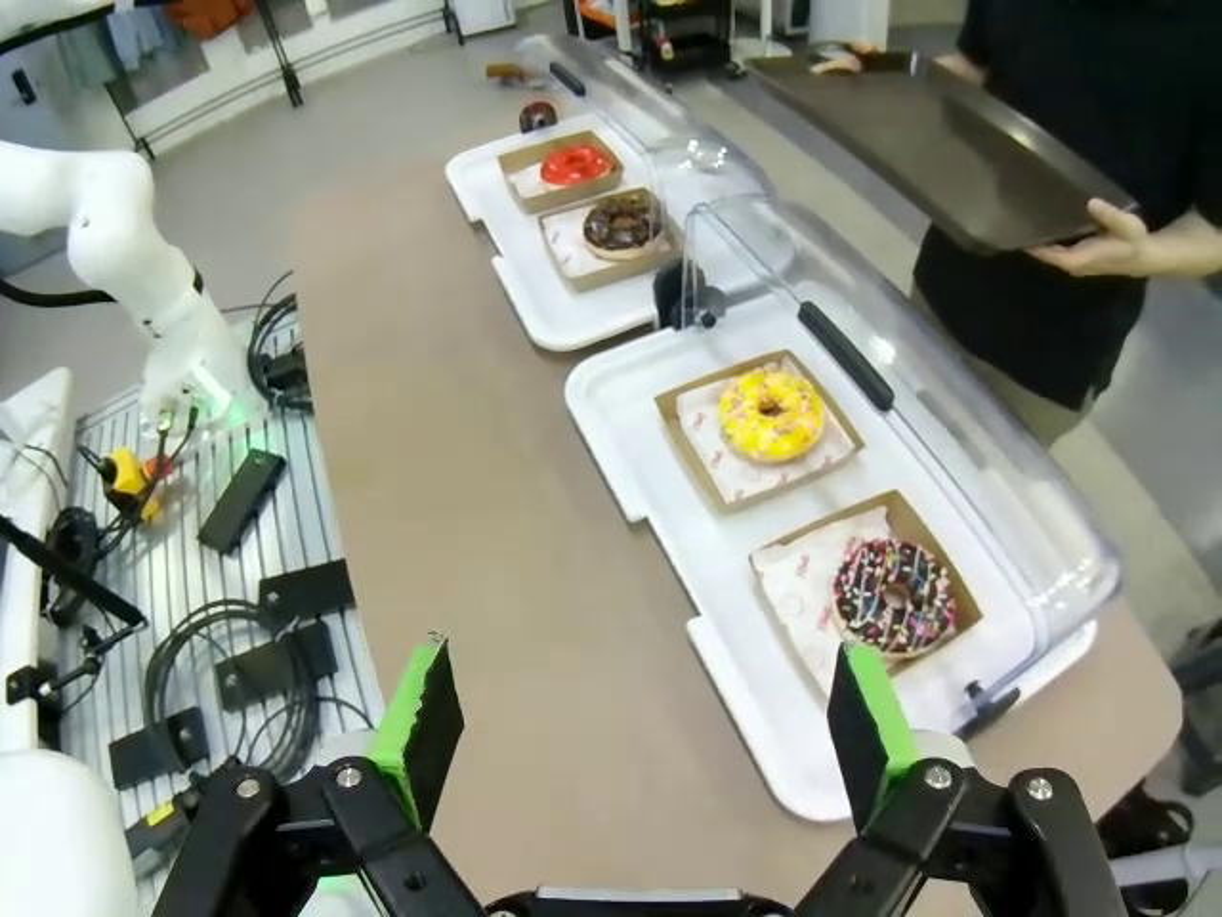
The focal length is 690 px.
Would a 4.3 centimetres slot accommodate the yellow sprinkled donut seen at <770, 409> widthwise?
no
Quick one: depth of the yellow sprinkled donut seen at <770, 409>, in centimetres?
61.8 centimetres
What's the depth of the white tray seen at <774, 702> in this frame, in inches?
18.8 inches
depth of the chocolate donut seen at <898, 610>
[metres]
0.473 metres
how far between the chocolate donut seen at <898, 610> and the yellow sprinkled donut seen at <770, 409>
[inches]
8.9 inches
